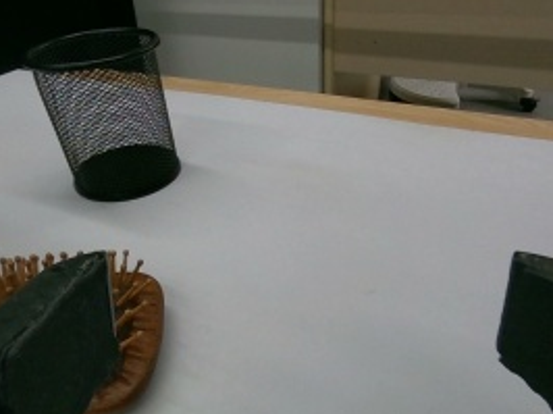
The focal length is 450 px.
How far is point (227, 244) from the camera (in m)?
0.275
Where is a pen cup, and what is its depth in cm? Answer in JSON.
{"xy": [102, 107], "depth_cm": 28.7}
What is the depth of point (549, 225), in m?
0.267
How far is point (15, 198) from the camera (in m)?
0.339
